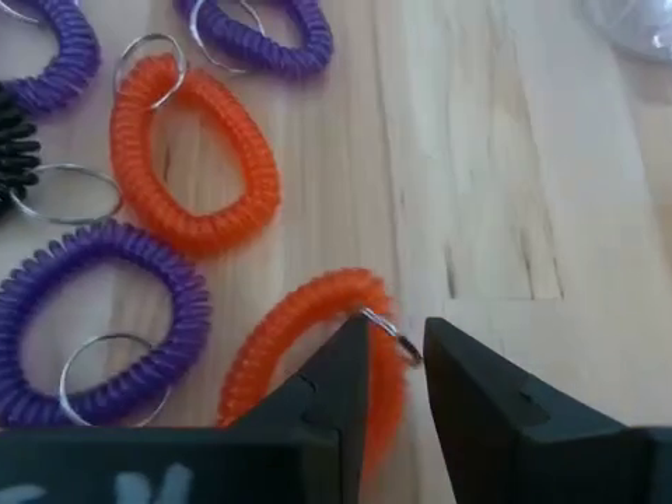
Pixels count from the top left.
To centre the orange keychain at (160, 79) by trimming the frame, which side should I trim, left or right? Answer: right
In image pixel coordinates, with x growing rightward, does the orange keychain at (160, 79) have a smaller x value than the purple keychain at (20, 406)? Answer: no
